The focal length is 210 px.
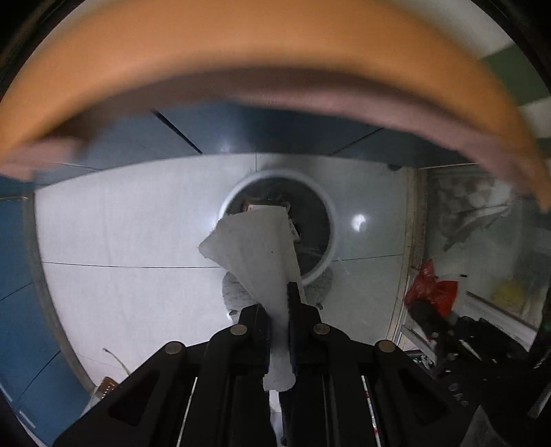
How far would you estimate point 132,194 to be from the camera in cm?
62.9

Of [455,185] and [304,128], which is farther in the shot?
[455,185]

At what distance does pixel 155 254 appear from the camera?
681mm

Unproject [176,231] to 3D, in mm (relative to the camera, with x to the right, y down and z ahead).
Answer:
(-354, -15, 677)

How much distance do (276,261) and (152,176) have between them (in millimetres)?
712

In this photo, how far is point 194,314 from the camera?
0.743 m

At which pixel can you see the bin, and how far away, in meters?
(327, 213), 0.461 meters

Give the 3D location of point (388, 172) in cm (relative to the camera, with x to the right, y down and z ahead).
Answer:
(43.5, -25.2, 73.4)

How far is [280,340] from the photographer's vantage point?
105 mm

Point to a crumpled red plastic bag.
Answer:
[434,289]

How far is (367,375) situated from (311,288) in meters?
0.672

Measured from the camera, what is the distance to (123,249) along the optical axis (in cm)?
66.0

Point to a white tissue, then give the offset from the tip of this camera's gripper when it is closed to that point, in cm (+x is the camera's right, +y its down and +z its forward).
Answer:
(256, 248), offset (-1.2, -2.8, -1.3)

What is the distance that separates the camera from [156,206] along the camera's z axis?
0.651m

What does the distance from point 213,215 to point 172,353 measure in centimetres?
65.5

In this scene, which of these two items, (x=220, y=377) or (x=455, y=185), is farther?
(x=455, y=185)

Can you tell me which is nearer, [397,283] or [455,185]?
[455,185]

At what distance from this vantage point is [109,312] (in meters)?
0.695

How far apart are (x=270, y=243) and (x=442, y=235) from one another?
858 mm

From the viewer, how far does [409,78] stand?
7.7 cm
